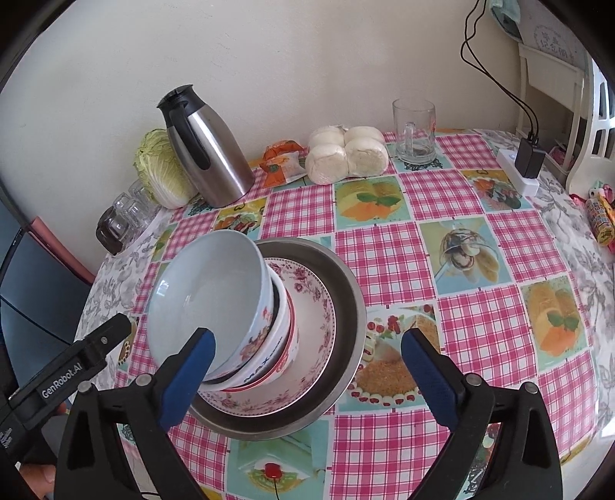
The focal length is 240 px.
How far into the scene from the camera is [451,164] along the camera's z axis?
366 millimetres

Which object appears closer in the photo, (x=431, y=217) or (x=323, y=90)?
(x=431, y=217)

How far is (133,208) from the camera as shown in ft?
1.620

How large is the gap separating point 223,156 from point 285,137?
0.210 m

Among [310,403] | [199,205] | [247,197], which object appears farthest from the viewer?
[199,205]

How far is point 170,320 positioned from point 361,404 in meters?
0.202

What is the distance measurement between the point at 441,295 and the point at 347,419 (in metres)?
0.178

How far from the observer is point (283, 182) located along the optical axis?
43.7 cm

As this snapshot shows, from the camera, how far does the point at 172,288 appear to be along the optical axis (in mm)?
180

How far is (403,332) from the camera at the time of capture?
0.792 feet

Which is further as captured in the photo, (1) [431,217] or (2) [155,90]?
(2) [155,90]

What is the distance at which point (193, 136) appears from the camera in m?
0.315

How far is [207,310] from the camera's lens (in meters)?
0.172

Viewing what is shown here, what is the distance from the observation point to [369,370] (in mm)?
229

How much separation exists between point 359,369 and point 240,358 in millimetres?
158

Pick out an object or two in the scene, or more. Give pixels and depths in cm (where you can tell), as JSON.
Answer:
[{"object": "pink floral plate", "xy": [311, 319], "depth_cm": 24.5}, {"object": "white bowl", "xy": [204, 292], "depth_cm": 18.2}, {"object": "glass mug", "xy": [415, 131]}, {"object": "power strip", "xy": [516, 176]}, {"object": "steel thermos jug", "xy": [208, 146], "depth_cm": 37.6}, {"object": "steel basin", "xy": [346, 308], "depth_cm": 21.8}]

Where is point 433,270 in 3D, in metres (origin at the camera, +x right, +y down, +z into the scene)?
(0.162, 0.007, 0.270)

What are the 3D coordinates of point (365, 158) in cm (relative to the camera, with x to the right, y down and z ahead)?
(10.0, -18.0, 36.3)
